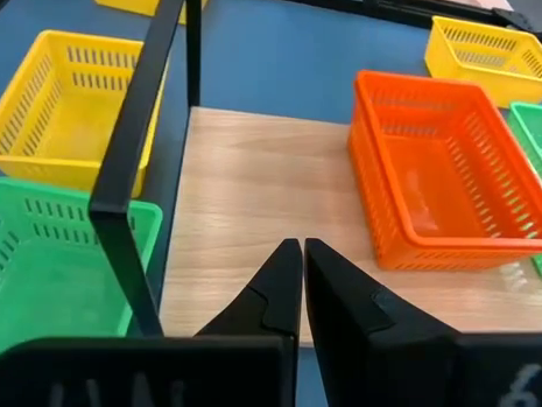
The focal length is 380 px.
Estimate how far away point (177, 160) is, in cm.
34.1
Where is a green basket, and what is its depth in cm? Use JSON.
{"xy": [15, 283], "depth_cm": 25.3}
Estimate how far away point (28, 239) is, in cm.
27.0
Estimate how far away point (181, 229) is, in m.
0.25
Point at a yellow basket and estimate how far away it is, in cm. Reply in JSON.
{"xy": [479, 53], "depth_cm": 52.2}
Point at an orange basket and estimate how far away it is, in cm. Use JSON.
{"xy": [460, 210], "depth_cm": 30.3}
